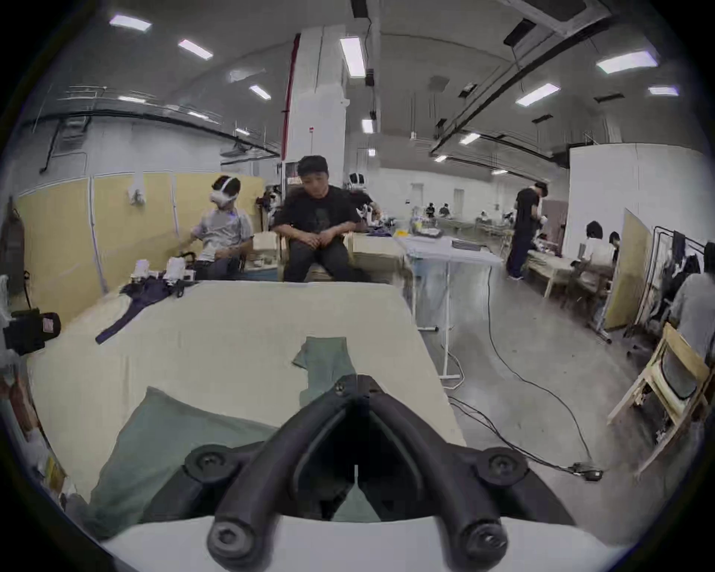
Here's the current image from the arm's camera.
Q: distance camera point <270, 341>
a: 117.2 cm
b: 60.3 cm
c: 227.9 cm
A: b
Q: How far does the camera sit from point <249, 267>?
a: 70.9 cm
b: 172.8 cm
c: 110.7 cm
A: b
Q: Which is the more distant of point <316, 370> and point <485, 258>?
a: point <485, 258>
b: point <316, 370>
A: a
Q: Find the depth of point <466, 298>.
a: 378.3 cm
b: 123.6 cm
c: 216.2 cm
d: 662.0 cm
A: c
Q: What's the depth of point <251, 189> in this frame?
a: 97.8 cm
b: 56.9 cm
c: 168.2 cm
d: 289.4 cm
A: d
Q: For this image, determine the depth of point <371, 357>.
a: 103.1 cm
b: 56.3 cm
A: b
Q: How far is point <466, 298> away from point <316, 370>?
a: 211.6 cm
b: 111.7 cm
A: a
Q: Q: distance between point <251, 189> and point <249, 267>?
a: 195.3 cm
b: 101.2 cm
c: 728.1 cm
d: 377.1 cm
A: a
